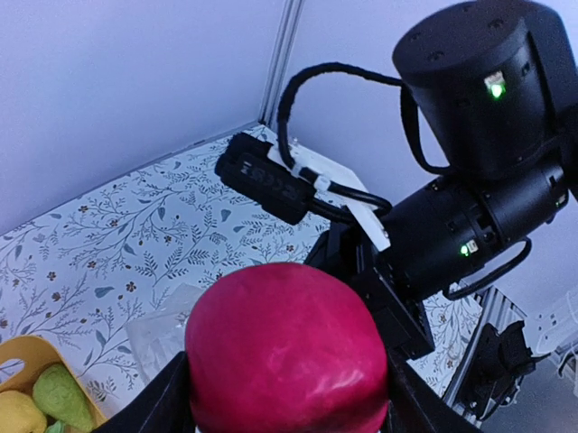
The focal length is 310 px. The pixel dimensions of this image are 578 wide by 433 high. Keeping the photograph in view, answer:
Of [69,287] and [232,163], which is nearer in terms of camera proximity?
[232,163]

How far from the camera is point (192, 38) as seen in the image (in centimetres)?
50.6

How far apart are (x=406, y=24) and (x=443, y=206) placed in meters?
0.52

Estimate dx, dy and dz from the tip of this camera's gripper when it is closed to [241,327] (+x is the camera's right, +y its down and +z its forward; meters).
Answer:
(-0.012, -0.022, -0.020)

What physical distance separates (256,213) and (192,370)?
50.7 cm

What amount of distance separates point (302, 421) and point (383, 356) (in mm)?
30

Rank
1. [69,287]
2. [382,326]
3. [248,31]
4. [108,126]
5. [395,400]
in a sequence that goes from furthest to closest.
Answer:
[248,31], [108,126], [69,287], [382,326], [395,400]

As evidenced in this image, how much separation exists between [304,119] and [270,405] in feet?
2.47

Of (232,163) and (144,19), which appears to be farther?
(144,19)

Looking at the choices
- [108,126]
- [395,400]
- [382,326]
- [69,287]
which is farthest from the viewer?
[108,126]

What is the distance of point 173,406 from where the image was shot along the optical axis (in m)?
0.06

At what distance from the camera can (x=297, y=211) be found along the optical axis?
152 millimetres

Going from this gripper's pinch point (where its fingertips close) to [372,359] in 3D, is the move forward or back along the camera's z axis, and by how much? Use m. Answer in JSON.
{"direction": "back", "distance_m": 0.020}

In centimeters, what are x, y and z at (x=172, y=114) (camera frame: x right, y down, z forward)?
(-23.8, -20.7, 59.6)

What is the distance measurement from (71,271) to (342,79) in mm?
653

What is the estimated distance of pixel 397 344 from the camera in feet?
0.44

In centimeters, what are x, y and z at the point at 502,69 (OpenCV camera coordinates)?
(6.8, -4.5, 7.3)

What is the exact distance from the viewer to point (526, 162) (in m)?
0.10

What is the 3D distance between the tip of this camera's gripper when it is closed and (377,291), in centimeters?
5.4

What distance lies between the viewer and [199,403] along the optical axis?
0.230 feet

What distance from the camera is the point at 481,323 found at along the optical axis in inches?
20.53

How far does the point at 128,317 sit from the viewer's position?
0.39 m

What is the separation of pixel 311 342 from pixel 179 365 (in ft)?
0.13

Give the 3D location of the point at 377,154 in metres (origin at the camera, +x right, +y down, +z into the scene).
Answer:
(0.204, -0.129, 0.662)

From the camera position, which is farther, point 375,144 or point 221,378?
point 375,144

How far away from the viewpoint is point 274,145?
14.5cm

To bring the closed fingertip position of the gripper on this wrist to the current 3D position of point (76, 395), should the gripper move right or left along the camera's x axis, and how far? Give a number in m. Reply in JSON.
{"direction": "left", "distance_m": 0.242}
